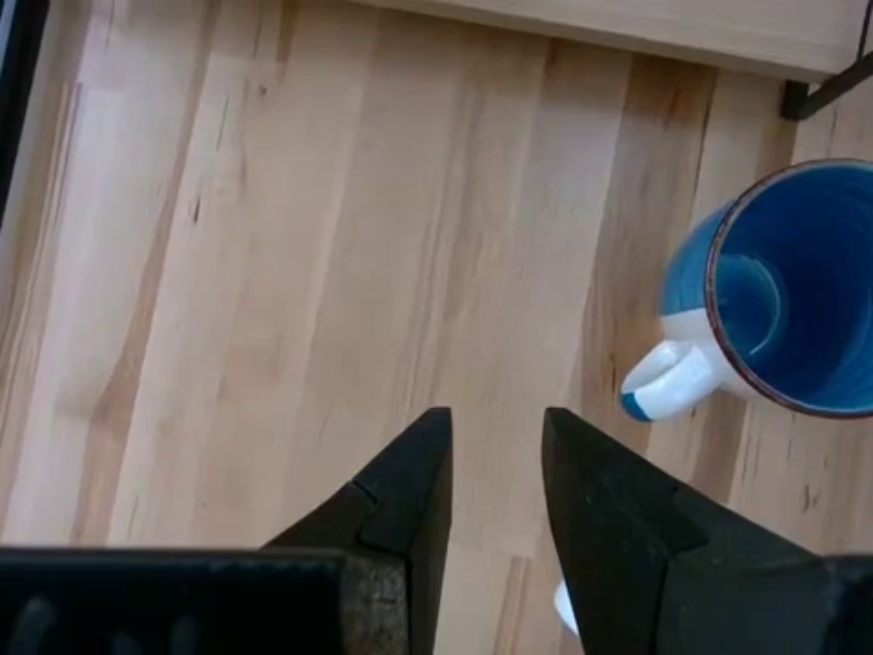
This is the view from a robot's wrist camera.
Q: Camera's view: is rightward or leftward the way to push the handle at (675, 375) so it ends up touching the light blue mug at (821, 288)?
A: rightward
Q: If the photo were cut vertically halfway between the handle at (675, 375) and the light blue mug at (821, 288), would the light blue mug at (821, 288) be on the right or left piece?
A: right
